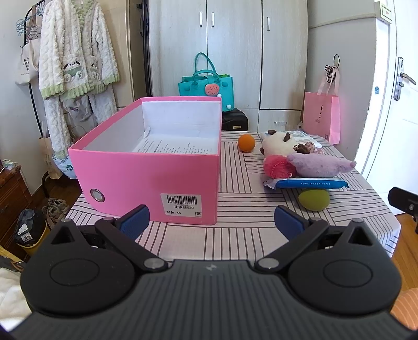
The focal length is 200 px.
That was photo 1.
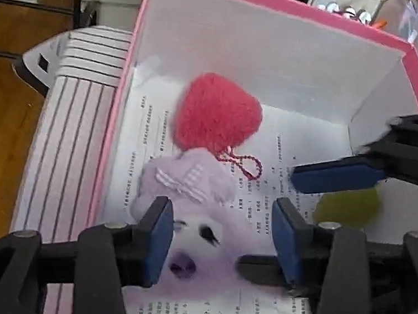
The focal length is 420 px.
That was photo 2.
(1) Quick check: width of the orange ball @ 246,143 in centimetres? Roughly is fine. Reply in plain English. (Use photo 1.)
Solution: A grasp on the orange ball @ 246,143 requires a jaw opening of about 4 centimetres.
